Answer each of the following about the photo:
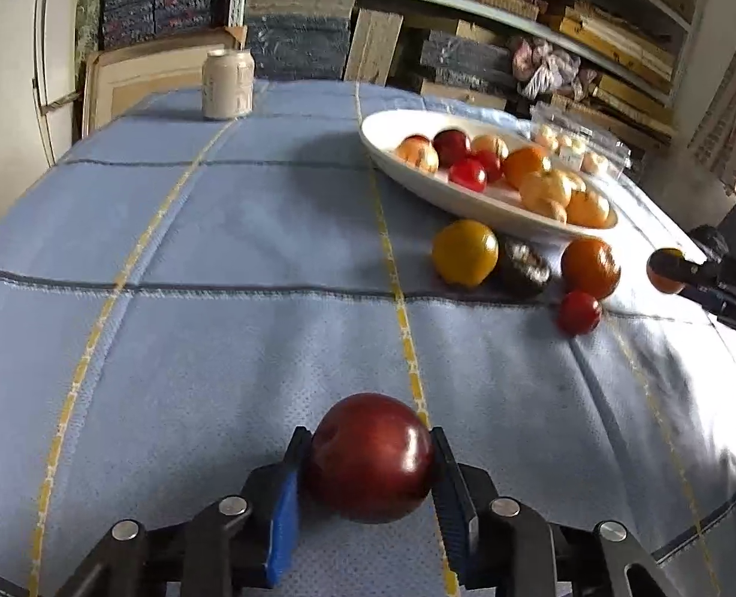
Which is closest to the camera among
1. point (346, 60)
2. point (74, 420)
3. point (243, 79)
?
point (74, 420)

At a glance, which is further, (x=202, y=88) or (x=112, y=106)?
(x=112, y=106)

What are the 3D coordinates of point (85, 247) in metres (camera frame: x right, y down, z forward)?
(-0.185, -0.040, 0.190)

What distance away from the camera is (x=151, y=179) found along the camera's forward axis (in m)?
0.262

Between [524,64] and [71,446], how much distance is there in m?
1.572

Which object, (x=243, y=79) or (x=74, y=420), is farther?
(x=243, y=79)

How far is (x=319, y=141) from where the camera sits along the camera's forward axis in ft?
1.177

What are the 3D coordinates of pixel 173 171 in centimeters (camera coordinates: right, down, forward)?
(-16.7, -11.5, 27.6)

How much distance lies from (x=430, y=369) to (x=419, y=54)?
140.9 cm

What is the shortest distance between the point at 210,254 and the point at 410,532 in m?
0.179

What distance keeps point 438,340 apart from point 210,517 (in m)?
0.137

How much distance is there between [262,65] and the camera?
1151 mm

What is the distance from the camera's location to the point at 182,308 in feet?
0.557

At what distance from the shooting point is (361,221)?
249mm

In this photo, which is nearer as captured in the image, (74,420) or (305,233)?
(74,420)

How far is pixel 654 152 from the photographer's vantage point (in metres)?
1.247

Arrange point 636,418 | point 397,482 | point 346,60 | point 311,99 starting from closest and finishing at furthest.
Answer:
1. point 397,482
2. point 636,418
3. point 311,99
4. point 346,60

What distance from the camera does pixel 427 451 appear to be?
0.330 feet

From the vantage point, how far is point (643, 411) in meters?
0.166

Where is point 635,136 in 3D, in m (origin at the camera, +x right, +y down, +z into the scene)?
(1.164, -0.767, 1.204)

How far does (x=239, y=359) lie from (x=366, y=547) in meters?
0.094

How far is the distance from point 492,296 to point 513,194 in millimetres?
149

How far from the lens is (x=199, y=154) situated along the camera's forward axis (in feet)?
1.001
